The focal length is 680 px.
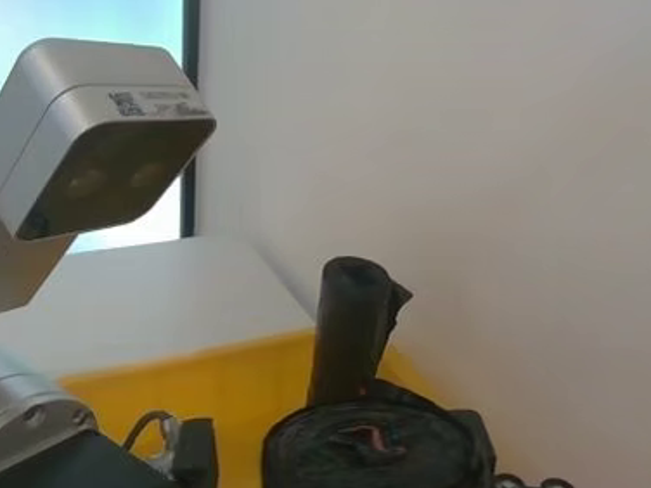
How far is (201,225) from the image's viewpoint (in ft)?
3.085

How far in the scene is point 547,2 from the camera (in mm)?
377

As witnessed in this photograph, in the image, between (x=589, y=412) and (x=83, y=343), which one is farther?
(x=83, y=343)

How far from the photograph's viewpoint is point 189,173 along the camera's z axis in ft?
3.042

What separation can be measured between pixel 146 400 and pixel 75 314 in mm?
186

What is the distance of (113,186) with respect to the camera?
150 mm

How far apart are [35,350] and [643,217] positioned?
465 millimetres

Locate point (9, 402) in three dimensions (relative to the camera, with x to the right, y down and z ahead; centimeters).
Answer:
(-8.9, 4.4, 18.4)

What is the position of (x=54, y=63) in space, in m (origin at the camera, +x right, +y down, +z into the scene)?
(-0.052, -0.034, 0.131)

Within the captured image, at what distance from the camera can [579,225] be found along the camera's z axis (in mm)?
369

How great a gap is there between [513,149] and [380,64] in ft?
0.507

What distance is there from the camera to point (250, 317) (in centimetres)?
62.2

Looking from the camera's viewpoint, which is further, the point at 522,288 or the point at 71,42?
the point at 522,288

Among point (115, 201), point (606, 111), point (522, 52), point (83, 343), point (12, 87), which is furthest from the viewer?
point (83, 343)

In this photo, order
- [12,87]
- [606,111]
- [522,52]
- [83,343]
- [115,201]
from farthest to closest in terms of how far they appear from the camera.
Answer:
[83,343] → [522,52] → [606,111] → [115,201] → [12,87]

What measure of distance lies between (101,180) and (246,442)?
375mm

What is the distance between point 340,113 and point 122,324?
0.264 metres

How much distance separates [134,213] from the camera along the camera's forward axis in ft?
0.553

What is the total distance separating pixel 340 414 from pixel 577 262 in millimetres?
265

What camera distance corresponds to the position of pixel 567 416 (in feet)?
1.268

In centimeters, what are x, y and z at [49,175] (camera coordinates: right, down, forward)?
(-5.4, -1.3, 13.2)

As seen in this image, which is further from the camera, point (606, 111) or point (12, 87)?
point (606, 111)

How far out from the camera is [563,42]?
370 mm
